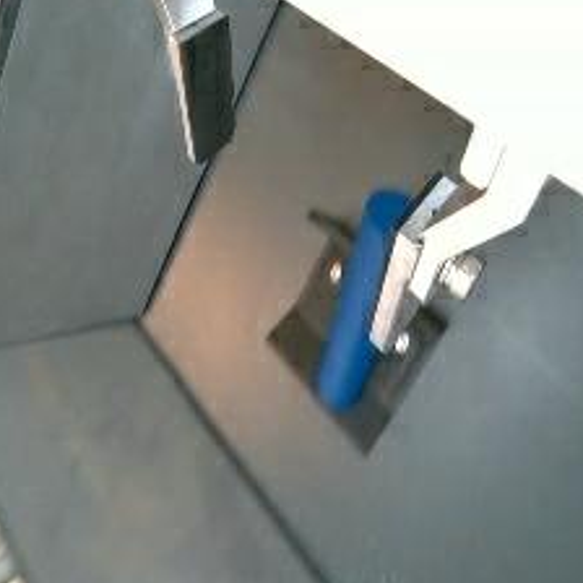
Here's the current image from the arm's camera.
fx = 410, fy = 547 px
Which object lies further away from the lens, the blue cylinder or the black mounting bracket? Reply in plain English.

It's the black mounting bracket.

